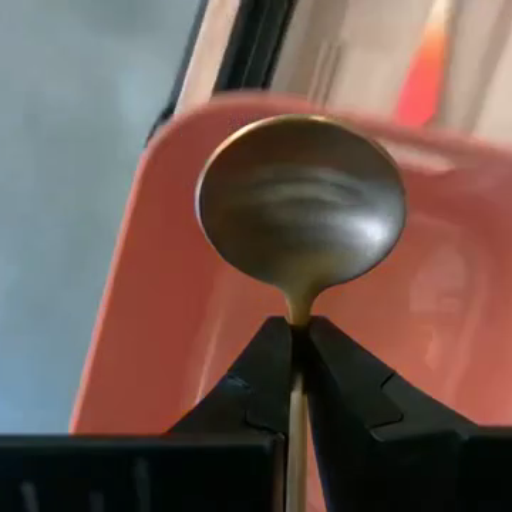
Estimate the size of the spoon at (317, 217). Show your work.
True span ≈ 3.9 cm
Opposite edges: (233, 133), (369, 269)
Span in the image = √((369 − 233)² + (269 − 133)²) = 192 px
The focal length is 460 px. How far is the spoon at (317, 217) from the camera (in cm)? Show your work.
Distance = focal length × true span / span in the image = 460 × 3.9 / 192 = 9.3 cm
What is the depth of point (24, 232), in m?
1.33
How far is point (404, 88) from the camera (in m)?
0.20
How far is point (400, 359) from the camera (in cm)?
19.8
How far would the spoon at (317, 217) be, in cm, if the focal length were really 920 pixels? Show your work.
Distance = focal length × true span / span in the image = 920 × 3.9 / 192 = 18.7 cm
